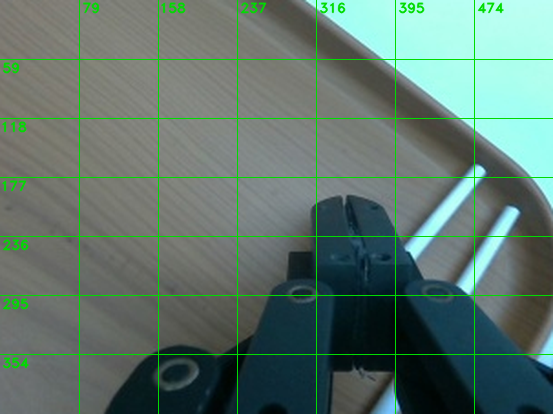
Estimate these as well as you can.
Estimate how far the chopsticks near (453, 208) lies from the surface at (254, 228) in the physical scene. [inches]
2.3 inches.
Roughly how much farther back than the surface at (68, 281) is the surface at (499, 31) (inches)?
0.9 inches.
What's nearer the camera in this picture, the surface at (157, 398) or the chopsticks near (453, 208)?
The surface at (157, 398).
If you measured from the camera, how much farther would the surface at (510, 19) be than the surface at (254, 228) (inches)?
0.8 inches.
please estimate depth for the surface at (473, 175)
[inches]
4.5 inches.
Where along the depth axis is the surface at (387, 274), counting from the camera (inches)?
2.9 inches.
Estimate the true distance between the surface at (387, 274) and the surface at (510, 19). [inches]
4.6 inches.
